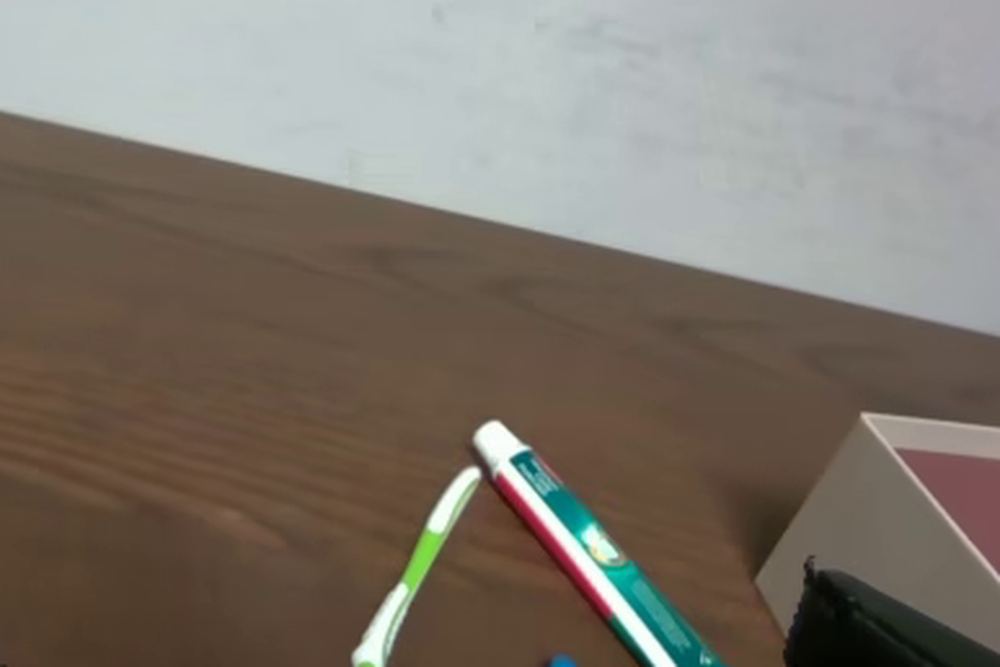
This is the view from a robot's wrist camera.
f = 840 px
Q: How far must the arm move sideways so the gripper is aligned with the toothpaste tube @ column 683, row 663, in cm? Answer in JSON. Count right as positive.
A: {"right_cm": 10.9}
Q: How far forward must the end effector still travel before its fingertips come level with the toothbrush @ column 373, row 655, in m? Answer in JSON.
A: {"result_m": 0.130}
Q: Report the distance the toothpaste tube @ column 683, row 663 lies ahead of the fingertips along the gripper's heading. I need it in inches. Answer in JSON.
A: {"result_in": 5.6}
